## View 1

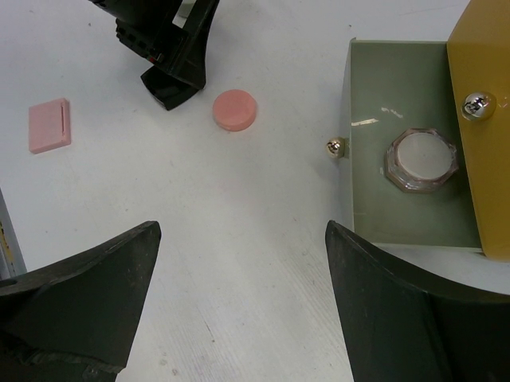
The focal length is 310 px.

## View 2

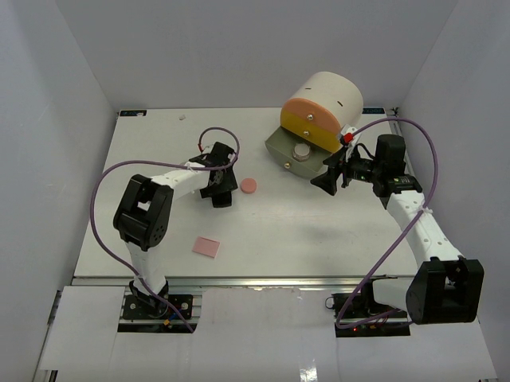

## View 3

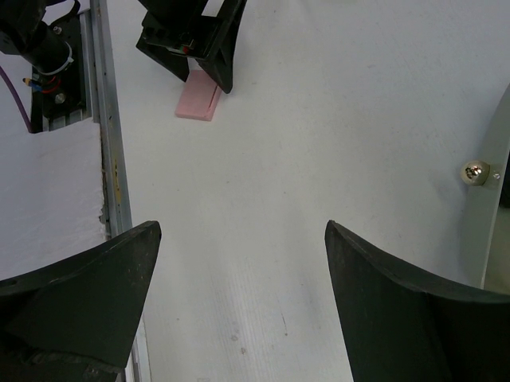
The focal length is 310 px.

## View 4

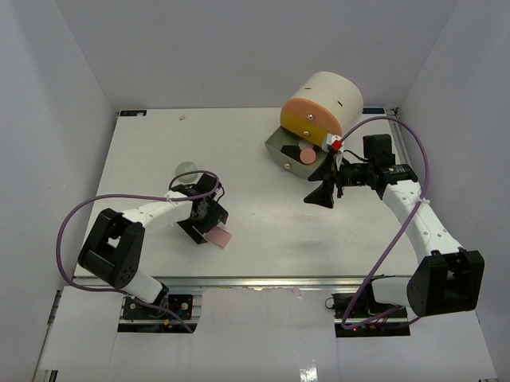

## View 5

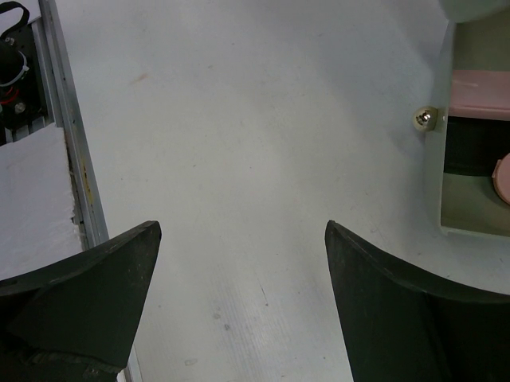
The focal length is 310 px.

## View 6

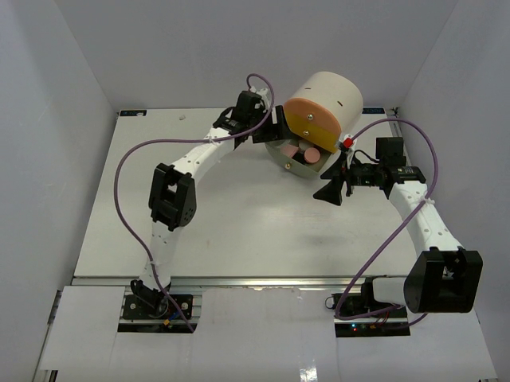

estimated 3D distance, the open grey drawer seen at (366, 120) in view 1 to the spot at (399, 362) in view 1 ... 14.2 inches
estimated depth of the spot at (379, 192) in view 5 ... 12.8 inches
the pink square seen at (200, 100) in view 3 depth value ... 16.8 inches
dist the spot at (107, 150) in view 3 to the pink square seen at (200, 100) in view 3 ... 6.1 inches
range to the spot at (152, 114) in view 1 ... 16.8 inches
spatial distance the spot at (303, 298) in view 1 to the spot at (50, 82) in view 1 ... 18.7 inches
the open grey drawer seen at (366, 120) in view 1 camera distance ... 15.5 inches
